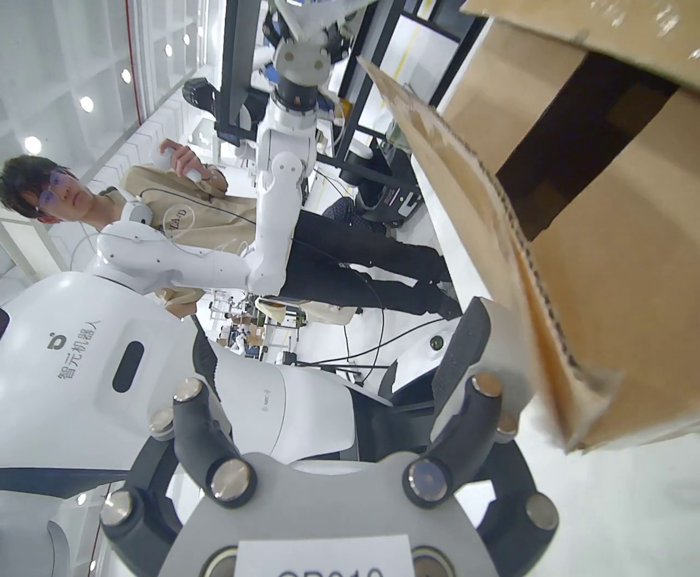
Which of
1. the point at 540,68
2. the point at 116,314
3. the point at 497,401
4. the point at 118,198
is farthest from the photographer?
the point at 118,198

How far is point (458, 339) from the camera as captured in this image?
0.304 ft

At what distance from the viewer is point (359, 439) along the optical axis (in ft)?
1.923

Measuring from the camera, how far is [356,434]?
0.580m

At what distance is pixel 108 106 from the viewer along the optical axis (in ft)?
12.090

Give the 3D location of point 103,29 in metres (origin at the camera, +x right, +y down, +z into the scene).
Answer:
(-3.305, -3.632, 3.095)

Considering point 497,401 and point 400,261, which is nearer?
point 497,401

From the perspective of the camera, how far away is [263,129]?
1.362 feet

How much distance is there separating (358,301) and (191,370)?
2.805 ft

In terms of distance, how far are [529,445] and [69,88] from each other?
5434 millimetres

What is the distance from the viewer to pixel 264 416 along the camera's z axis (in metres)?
0.456

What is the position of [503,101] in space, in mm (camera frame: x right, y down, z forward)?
(120, -142, 186)

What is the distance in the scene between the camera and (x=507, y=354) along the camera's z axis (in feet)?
0.253

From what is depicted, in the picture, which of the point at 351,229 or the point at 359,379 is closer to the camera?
the point at 351,229

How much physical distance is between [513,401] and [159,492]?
10.1 centimetres

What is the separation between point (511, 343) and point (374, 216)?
133.8cm

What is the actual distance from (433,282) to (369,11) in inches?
34.36

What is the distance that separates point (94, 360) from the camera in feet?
0.988

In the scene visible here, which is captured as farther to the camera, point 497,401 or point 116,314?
point 116,314

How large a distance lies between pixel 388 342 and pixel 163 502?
4.760ft

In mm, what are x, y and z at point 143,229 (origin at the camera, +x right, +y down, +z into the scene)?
(-376, -116, 483)

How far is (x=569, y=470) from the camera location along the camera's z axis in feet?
0.809

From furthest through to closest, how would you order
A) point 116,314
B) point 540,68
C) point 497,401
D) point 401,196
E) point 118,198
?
point 401,196
point 118,198
point 116,314
point 540,68
point 497,401
